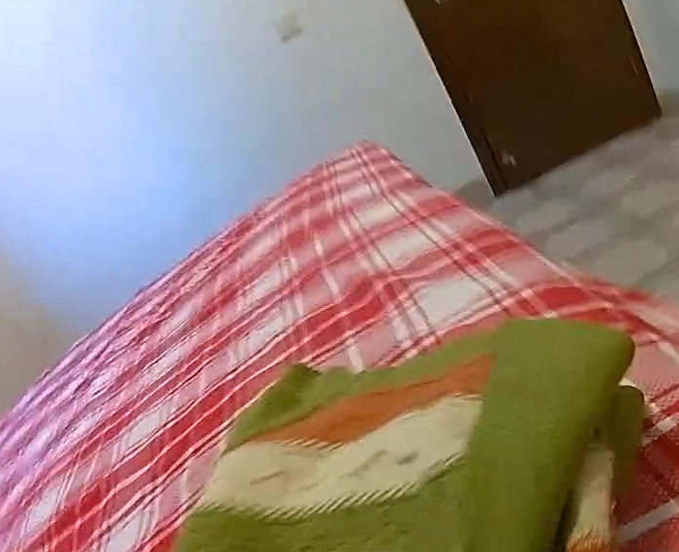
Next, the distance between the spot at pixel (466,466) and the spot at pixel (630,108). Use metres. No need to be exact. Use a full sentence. The direct distance between the spot at pixel (466,466) and the spot at pixel (630,108) works out to 2.6 meters.
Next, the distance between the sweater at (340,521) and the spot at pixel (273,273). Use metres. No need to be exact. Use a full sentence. The direct distance between the sweater at (340,521) and the spot at pixel (273,273) works out to 0.6 meters.
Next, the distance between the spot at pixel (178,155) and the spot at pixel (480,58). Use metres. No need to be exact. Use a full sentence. The direct distance between the spot at pixel (178,155) and the spot at pixel (480,58) works out to 1.2 meters.
